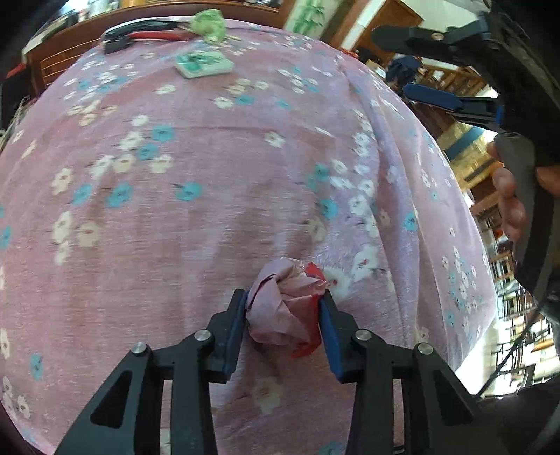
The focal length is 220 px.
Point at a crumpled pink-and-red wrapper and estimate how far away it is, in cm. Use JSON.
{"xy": [285, 311], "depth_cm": 10.0}
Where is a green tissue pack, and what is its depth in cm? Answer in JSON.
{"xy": [204, 63], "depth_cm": 20.5}
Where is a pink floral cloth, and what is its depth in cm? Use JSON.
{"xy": [196, 224], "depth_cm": 14.3}
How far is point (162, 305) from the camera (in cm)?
11.5
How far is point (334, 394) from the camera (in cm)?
12.5
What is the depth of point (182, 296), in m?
0.122
